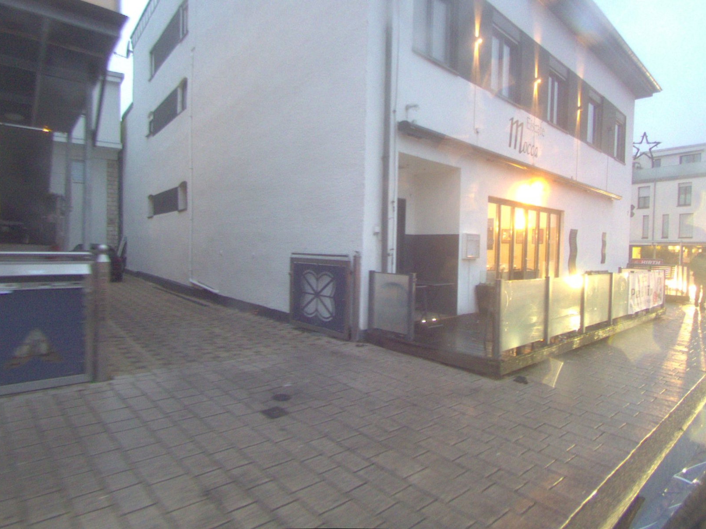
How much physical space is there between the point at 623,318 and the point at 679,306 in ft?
20.1

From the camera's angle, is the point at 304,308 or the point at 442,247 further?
the point at 442,247

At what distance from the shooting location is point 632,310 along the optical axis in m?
8.81

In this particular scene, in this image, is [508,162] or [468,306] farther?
[508,162]

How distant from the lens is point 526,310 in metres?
5.57

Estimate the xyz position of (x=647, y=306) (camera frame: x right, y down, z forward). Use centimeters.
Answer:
(627, 85, 960)

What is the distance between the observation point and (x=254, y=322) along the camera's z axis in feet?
28.3

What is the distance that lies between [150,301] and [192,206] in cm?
328

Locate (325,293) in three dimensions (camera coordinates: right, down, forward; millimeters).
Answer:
(-469, 479, 7421)

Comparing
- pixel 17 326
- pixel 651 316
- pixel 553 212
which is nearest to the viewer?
pixel 17 326

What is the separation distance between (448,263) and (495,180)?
2151 mm

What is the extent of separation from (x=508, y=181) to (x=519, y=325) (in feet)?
17.2

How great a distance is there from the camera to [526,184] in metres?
10.5

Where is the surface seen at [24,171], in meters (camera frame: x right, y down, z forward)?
(-7.88, -2.16, 10.20)

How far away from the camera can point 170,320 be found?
8.34 m

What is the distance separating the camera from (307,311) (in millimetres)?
7740

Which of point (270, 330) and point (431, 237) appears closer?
point (270, 330)

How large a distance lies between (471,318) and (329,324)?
2.72m

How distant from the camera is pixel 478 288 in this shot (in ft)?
29.2

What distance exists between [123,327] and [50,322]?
343cm

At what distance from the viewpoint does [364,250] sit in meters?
6.67

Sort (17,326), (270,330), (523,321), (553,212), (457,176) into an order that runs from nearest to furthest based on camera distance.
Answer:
1. (17,326)
2. (523,321)
3. (270,330)
4. (457,176)
5. (553,212)

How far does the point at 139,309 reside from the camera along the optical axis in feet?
31.9
